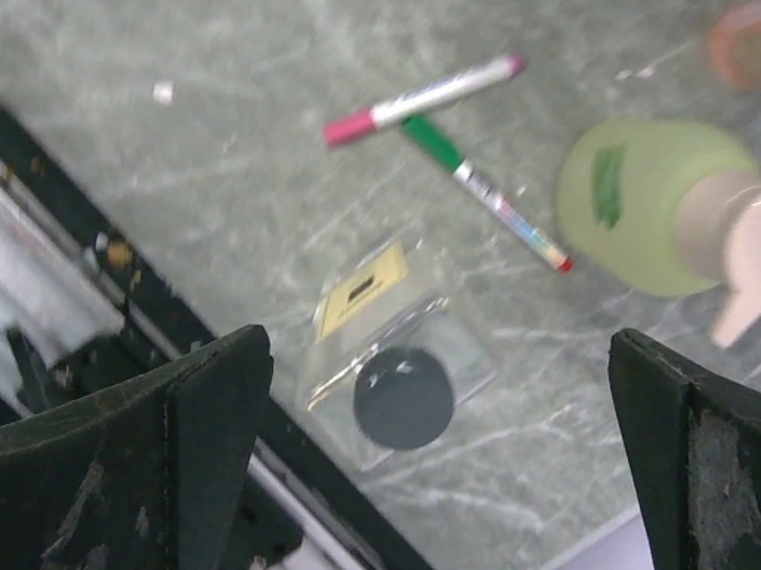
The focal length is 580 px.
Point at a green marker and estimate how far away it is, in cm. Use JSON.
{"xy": [418, 129], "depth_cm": 34.4}
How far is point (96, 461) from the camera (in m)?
0.073
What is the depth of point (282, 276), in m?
0.365
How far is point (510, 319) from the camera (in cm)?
39.4
